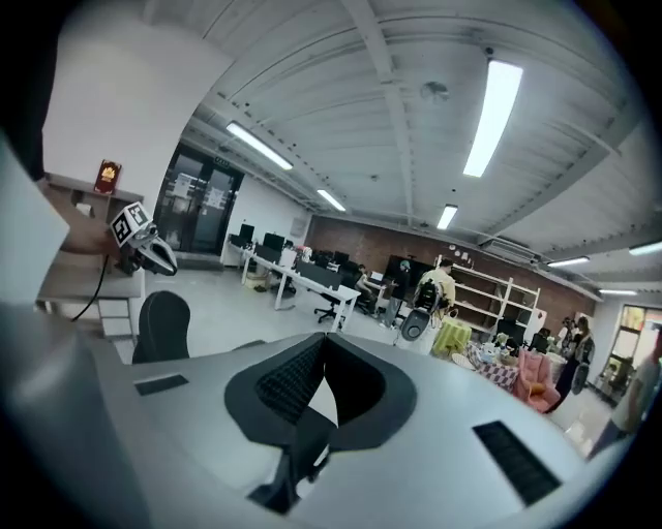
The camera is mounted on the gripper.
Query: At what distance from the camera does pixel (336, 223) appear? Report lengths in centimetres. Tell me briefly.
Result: The distance from the camera to pixel (336, 223) is 517.2 cm.
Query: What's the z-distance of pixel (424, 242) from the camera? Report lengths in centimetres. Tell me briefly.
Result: Seen from the camera, pixel (424, 242) lies at a depth of 389.6 cm.
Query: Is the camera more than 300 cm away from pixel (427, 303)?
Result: No.
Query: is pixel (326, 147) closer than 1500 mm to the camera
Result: No.
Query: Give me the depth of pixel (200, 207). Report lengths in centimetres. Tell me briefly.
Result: From the viewpoint of this photo, pixel (200, 207) is 294.9 cm away.
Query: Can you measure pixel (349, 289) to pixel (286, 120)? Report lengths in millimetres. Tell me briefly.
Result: The actual distance between pixel (349, 289) and pixel (286, 120) is close to 2745 mm.
